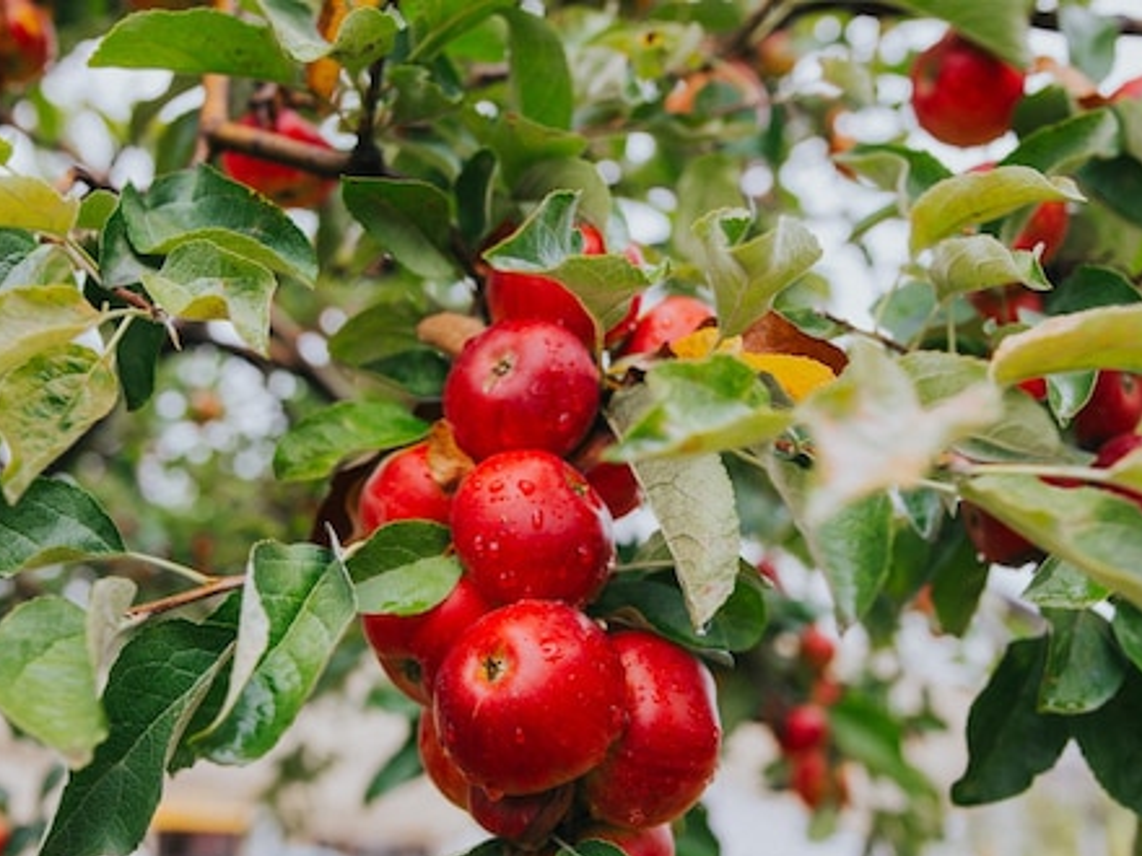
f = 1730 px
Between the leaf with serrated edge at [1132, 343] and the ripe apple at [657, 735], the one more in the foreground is the leaf with serrated edge.
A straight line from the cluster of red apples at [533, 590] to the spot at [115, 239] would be 17.4cm long.
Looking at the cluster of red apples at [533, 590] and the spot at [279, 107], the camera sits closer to the cluster of red apples at [533, 590].
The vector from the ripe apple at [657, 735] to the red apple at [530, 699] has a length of 5.6cm.
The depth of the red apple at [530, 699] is 49.8cm.
